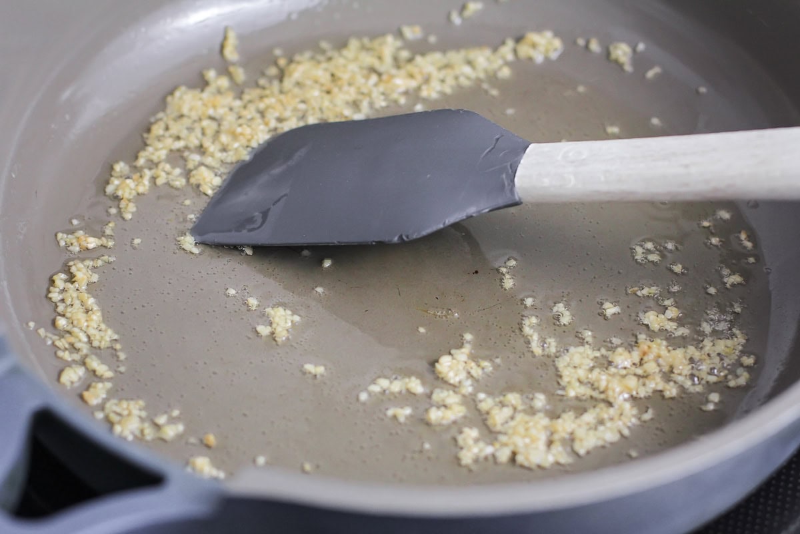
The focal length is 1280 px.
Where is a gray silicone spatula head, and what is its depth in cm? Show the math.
Position in the image: (365, 181)
Opposite edges: (199, 217), (523, 153)
Apparent size = sqrt((523 - 199)^2 + (217 - 153)^2) = 330 px
Actual size ≈ 9.0 cm
Distance from the camera = focal length * actual size / apparent size = 1280 * 9.0 / 330 = 34.9 cm
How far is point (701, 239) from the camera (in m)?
0.362
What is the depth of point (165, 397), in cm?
33.2
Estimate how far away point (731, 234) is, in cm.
36.5
